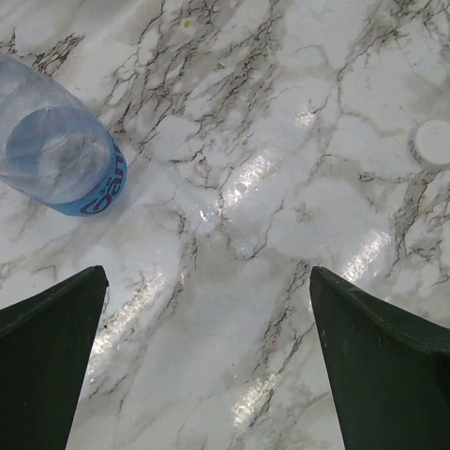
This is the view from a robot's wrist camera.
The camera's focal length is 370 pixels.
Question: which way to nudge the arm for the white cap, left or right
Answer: Right.

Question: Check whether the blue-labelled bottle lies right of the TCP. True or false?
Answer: False.

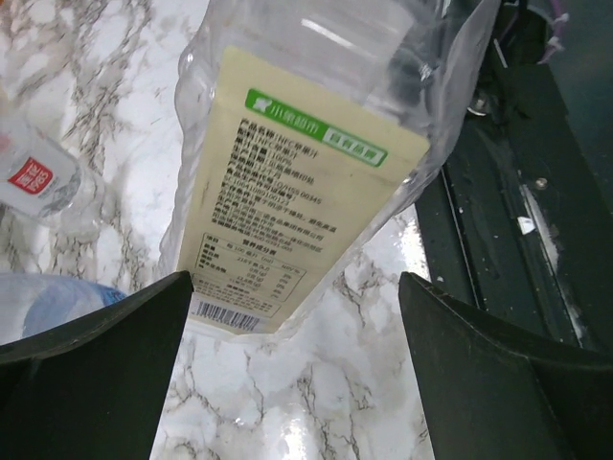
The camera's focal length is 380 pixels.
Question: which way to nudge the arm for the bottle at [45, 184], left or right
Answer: Left.

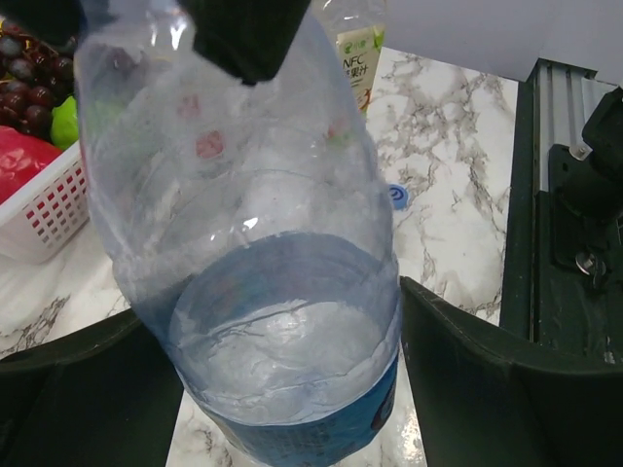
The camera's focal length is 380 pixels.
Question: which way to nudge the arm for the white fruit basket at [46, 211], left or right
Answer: Left.

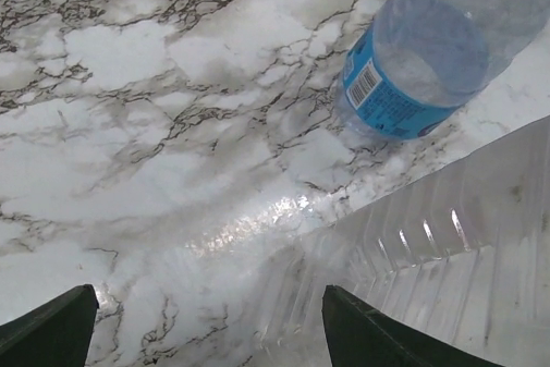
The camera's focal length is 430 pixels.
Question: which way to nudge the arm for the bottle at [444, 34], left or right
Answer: Right.

